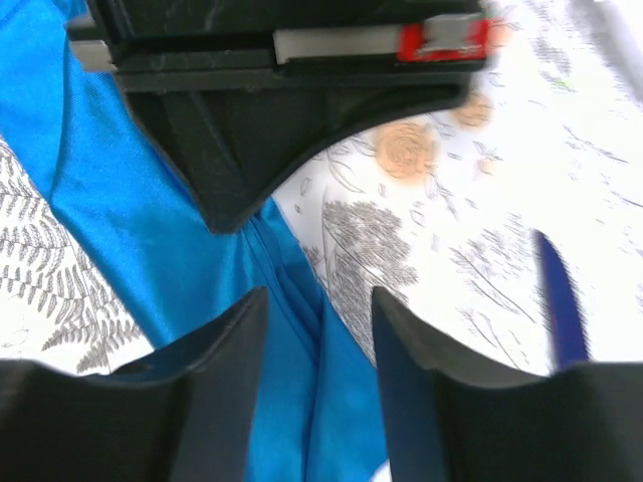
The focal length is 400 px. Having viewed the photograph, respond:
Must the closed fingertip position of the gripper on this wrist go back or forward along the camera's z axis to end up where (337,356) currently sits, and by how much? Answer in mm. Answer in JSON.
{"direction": "forward", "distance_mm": 35}

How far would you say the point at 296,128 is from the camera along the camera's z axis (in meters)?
0.127

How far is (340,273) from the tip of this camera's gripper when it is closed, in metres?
0.045

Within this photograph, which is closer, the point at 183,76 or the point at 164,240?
the point at 183,76

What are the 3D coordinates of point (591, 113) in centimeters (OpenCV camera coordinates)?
(13.6, -6.6, 19.7)

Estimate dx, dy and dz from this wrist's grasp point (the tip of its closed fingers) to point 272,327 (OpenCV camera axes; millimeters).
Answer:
(-21, 19, 35)

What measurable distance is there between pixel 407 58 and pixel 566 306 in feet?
0.561

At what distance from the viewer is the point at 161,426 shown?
5.6 centimetres

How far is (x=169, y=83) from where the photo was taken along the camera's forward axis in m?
0.106

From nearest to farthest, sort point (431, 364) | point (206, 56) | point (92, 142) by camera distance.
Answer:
1. point (431, 364)
2. point (206, 56)
3. point (92, 142)

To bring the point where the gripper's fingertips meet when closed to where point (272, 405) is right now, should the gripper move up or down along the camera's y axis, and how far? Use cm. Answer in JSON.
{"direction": "down", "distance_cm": 5.6}

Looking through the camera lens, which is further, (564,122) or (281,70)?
(564,122)

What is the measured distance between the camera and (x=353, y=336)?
193 millimetres

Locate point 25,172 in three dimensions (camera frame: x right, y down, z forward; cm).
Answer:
(-13.8, -3.4, 18.1)

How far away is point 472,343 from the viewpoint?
7.84 inches

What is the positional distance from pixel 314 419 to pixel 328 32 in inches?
6.28

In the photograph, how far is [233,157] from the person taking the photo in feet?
0.454

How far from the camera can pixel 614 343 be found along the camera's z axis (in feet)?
0.669

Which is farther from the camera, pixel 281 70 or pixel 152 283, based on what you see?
pixel 152 283

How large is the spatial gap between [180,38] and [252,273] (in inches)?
4.16

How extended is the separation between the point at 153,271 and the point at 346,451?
0.122 meters

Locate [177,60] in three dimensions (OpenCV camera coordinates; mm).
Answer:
(-37, -48, 101)

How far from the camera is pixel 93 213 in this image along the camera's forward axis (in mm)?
177

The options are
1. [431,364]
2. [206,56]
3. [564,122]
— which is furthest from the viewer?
[564,122]

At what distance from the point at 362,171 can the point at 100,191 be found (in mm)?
120

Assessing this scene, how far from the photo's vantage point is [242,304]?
12.2 centimetres

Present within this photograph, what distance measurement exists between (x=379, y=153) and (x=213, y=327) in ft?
0.409
